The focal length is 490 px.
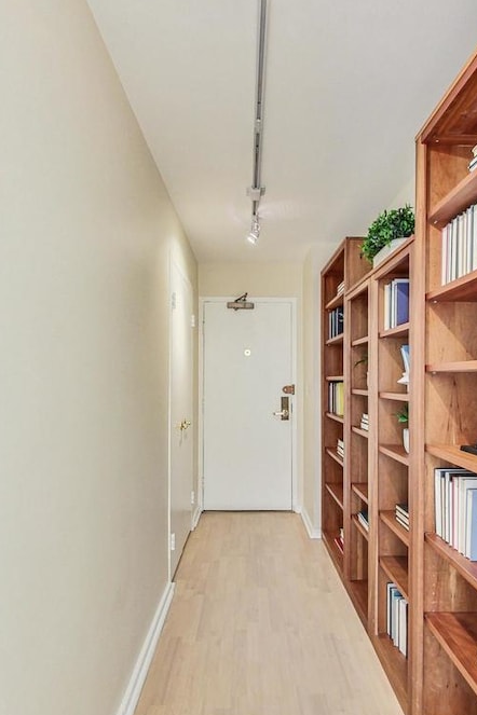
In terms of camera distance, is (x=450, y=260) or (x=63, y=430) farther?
(x=450, y=260)

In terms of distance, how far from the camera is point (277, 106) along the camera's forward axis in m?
2.05

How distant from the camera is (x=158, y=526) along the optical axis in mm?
2548

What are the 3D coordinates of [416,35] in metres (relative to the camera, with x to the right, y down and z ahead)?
(0.58, -1.04, 1.65)

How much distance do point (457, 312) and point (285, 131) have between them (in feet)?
3.74

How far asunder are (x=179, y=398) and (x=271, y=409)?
4.73 ft

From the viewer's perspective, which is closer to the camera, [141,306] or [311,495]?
[141,306]

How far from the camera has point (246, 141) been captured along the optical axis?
2.34m

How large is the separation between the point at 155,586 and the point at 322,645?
879 mm

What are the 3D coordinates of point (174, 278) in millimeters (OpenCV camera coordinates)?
(-401, -489, 3160)

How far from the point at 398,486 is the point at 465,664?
1.03 meters

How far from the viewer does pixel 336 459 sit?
11.3 feet

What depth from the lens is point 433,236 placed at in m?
1.77

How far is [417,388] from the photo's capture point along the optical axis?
173cm

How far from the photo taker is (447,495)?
1.60 m

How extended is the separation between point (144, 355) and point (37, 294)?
116 centimetres

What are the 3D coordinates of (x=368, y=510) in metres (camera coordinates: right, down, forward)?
(0.71, 0.84, 2.57)

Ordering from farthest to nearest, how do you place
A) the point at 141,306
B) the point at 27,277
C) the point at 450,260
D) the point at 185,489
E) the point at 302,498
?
the point at 302,498 → the point at 185,489 → the point at 141,306 → the point at 450,260 → the point at 27,277

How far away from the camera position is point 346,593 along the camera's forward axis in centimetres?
280

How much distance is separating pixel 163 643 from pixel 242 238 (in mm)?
2861

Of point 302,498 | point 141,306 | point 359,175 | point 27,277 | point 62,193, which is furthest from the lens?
point 302,498

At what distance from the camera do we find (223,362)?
4.62 metres
